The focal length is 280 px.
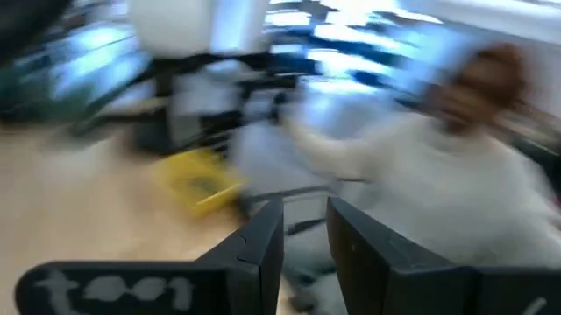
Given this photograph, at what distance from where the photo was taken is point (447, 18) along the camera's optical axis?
2246 mm

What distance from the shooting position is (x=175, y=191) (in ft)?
1.960

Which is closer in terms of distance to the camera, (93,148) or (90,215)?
(90,215)

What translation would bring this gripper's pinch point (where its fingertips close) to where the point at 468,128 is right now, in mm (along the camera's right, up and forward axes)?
(319, 77, 389)

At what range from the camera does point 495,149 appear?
1.605ft

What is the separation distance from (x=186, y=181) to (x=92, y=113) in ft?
1.002

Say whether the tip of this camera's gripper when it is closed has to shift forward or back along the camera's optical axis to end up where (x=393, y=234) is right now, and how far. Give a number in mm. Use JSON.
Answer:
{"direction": "back", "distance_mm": 36}

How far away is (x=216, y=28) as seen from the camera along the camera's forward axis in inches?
23.43

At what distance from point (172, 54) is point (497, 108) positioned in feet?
2.038

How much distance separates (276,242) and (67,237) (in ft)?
1.627

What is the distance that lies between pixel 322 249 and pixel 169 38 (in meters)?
0.530

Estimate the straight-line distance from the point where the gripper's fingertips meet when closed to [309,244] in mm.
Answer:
498

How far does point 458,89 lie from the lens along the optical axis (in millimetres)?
493

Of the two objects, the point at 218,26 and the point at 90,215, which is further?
the point at 218,26

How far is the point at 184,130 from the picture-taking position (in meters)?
0.780

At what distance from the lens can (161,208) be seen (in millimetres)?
543

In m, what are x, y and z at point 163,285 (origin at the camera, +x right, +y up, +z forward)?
(-0.015, -0.016, 0.035)

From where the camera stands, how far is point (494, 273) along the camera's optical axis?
0.118 ft

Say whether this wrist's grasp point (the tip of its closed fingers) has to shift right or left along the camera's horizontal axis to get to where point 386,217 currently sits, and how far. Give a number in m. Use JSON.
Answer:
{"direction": "right", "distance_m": 0.208}

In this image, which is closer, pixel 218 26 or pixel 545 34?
pixel 218 26

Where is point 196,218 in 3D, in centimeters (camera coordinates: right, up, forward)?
(-16.6, -11.2, 55.1)

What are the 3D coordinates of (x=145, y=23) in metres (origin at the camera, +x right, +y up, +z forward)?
(-0.273, 0.273, 0.558)

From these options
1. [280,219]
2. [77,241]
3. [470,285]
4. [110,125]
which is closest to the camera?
[470,285]

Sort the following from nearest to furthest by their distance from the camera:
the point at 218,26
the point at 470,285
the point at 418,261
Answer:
the point at 470,285, the point at 418,261, the point at 218,26

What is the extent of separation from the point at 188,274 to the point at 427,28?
2.806 m

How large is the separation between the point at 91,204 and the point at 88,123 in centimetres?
27.7

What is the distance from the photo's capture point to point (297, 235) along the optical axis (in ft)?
1.930
